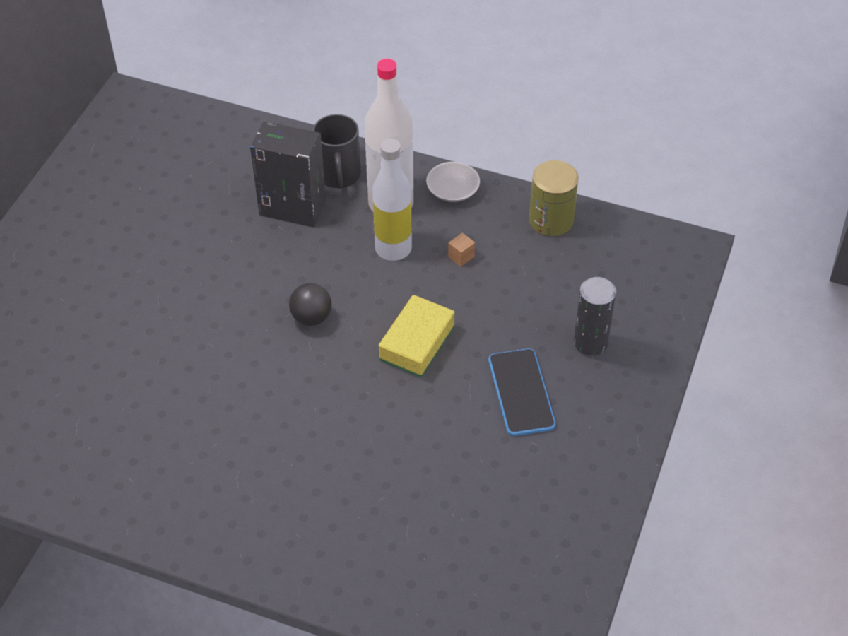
- The phone @ column 521, row 392 from the sponge @ column 416, row 336, distance?
Options: 0.27 m | 0.41 m | 0.62 m | 0.18 m
- 0.18 m
- Which of the two, point column 205, row 635 or the can @ column 594, row 316, is further from the camera?
Options: point column 205, row 635 | the can @ column 594, row 316
- point column 205, row 635
- distance camera the phone @ column 521, row 392
Options: 2.15 m | 1.49 m
- 2.15 m
